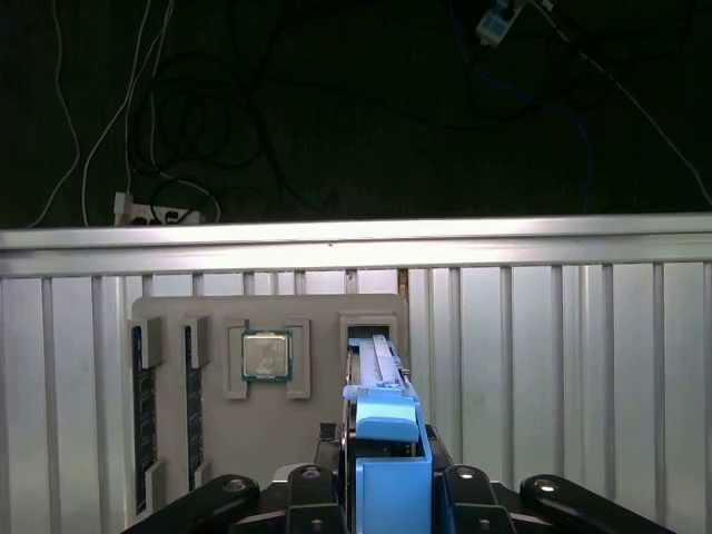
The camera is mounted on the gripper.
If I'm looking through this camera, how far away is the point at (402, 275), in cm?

approx. 34.4 cm

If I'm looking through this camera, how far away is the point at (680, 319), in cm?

approx. 34.1 cm

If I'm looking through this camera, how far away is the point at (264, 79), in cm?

approx. 117.1 cm

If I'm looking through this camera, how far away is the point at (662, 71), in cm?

approx. 117.0 cm

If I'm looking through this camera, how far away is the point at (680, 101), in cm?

approx. 117.4 cm

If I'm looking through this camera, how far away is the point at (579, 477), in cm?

approx. 34.4 cm

